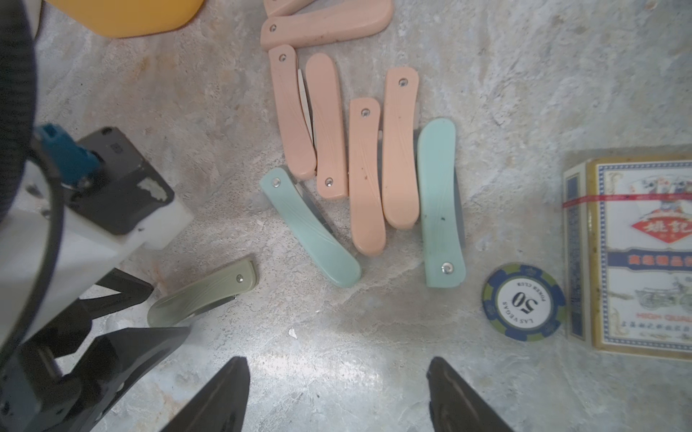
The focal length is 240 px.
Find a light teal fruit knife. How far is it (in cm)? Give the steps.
Pixel: (340, 267)
Endpoints: (269, 171), (353, 285)
Span in pixels = sqrt((353 - 269)**2 + (285 - 171)**2) = 142 px
Physical span ~ 9.8 cm
Depth = focal length * physical span / span in pixels = 240 * 9.8 / 142 = 16.6 cm
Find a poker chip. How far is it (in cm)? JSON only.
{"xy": [524, 305], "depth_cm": 13.6}
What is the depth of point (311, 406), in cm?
16.4
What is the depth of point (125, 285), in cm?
18.9
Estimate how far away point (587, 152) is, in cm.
13.7
